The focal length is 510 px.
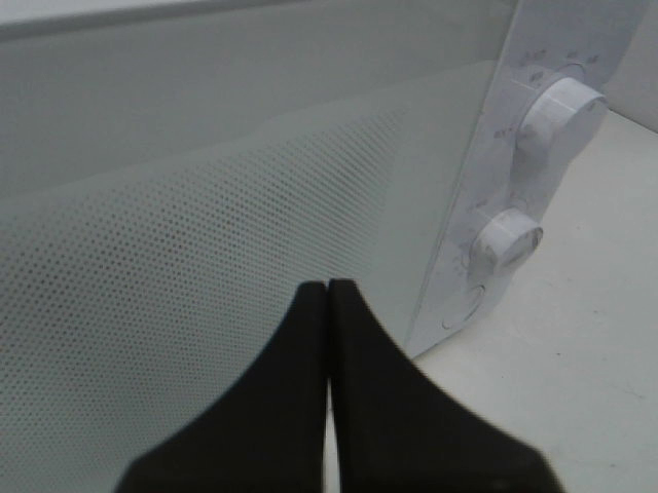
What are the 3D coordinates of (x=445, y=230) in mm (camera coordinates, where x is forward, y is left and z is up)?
(211, -49, -3)

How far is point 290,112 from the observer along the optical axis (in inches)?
4.88

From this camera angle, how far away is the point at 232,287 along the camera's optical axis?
0.479 feet

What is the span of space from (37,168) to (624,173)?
0.486 m

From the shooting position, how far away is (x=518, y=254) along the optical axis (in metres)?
0.236

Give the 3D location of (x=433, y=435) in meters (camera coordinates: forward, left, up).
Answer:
(0.062, -0.013, -0.026)

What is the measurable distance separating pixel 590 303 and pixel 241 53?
32.3 centimetres

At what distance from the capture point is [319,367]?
0.086 meters

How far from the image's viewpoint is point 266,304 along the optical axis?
6.32 inches

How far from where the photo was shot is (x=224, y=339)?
0.512 feet

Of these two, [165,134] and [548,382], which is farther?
[548,382]

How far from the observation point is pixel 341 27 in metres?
0.118

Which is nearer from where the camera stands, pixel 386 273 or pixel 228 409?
pixel 228 409

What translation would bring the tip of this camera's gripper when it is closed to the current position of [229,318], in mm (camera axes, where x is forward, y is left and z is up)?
(32, 29, 3)

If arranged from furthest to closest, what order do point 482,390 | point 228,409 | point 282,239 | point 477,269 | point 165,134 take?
point 482,390
point 477,269
point 282,239
point 165,134
point 228,409

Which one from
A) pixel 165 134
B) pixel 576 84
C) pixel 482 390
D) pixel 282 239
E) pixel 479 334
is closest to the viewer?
pixel 165 134

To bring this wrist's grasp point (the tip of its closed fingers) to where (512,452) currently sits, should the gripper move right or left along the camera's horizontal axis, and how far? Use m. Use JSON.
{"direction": "right", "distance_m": 0.021}

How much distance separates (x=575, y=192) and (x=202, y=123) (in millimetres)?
401

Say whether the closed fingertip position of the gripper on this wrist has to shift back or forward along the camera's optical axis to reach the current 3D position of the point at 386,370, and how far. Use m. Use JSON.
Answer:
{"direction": "back", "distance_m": 0.040}

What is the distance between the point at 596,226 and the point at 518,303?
116mm

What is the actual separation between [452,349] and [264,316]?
183 millimetres

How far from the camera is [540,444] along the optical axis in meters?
0.274

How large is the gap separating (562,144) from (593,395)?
0.182m

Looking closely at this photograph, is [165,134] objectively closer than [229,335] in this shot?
Yes

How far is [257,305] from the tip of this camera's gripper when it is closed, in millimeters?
43

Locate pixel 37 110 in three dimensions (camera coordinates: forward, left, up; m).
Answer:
(0.090, 0.051, 0.020)

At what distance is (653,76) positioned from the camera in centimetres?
48.0
